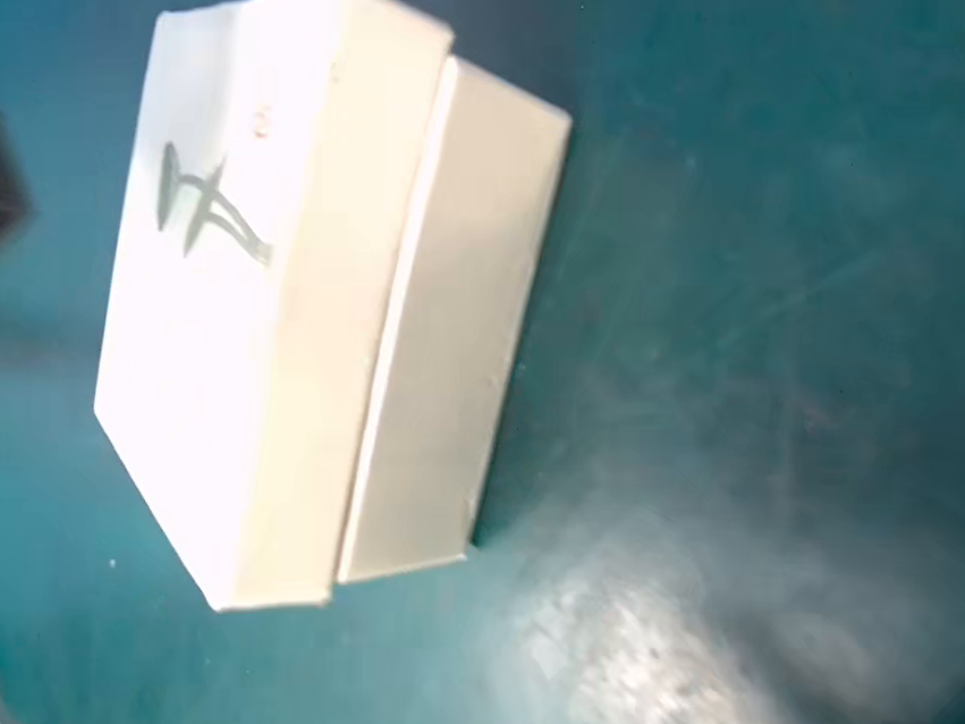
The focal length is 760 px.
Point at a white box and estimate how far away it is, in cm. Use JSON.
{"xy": [339, 190], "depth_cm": 11.4}
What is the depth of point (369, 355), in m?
0.126
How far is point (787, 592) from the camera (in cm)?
11.6
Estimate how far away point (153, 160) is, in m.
0.152
